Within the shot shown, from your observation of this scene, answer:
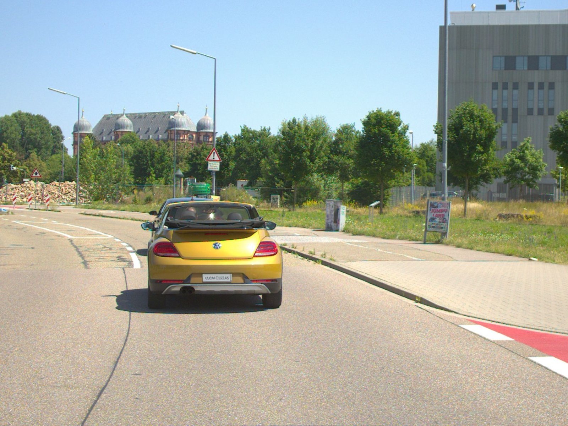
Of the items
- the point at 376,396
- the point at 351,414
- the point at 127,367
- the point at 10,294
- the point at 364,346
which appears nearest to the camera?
the point at 351,414

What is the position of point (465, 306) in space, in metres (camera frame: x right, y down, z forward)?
(2.46, 1.25, 16.44)

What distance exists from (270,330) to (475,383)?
416 cm

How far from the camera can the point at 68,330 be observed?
13894mm

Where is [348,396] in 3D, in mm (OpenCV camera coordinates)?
(502, 1419, 9464)

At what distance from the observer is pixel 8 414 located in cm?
869

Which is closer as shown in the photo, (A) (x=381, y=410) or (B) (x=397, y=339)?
(A) (x=381, y=410)

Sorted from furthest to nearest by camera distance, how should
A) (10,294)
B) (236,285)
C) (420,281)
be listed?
(420,281) → (10,294) → (236,285)

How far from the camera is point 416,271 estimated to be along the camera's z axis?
2276 centimetres

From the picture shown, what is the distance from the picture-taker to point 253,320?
15078 mm

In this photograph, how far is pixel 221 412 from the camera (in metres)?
8.79

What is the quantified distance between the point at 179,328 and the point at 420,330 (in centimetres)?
280

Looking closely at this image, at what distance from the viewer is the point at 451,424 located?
8301mm

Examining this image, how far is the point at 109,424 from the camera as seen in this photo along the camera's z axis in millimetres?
8318

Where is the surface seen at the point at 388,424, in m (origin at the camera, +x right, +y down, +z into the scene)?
(0.72, 1.44, 8.32)

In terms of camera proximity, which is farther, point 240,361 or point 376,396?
point 240,361

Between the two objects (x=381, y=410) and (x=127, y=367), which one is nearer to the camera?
(x=381, y=410)

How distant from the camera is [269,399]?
924cm

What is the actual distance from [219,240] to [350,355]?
13.1ft

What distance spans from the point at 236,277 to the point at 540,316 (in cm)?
385

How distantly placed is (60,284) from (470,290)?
7.00 m

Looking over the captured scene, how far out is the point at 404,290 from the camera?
18924 mm

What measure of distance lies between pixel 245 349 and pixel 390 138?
221 ft
